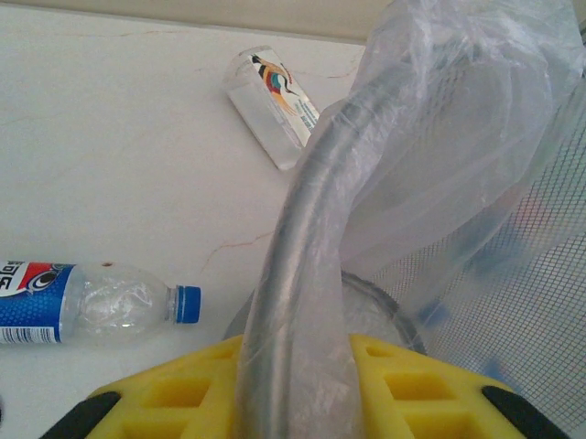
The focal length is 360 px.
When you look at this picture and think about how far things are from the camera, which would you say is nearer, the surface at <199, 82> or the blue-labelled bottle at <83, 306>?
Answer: blue-labelled bottle at <83, 306>
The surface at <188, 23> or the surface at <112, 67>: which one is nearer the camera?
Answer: surface at <112, 67>
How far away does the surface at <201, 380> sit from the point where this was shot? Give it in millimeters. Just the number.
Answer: 70
